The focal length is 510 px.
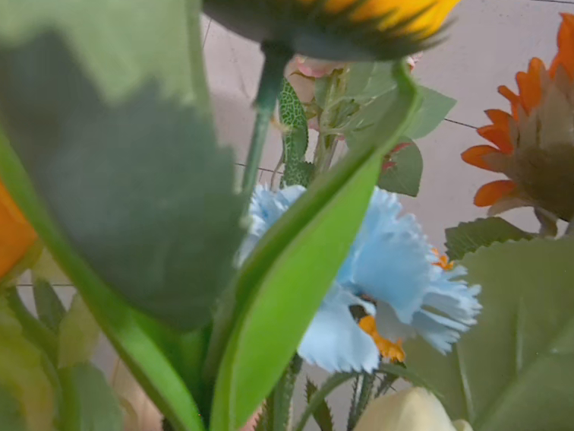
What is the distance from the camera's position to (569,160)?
19.7 cm

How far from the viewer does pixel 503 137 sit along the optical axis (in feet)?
0.728

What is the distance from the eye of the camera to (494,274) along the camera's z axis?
17.6cm

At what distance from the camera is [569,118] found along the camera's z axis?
0.190 meters

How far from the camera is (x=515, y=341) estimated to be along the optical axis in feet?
0.576

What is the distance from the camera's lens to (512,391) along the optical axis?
0.587 feet

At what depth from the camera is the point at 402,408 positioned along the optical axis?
0.173m

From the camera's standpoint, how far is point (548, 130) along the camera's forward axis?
197mm
